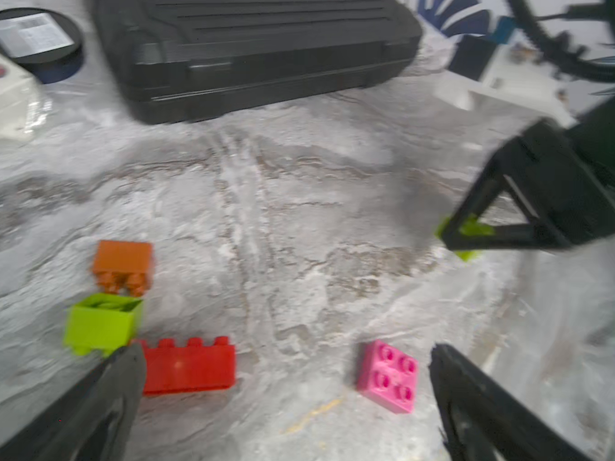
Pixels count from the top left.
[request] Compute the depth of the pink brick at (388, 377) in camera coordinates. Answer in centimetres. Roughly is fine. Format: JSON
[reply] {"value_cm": 20}
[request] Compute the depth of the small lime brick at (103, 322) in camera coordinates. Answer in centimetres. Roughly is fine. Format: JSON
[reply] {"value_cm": 17}
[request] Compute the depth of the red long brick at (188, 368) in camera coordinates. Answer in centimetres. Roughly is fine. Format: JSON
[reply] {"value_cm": 17}
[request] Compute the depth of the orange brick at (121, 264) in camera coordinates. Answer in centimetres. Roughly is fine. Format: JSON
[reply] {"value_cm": 19}
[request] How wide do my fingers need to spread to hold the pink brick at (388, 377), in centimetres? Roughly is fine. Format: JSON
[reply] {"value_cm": 4}
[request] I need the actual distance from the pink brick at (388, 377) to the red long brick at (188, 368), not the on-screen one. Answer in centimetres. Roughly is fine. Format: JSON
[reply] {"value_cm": 13}
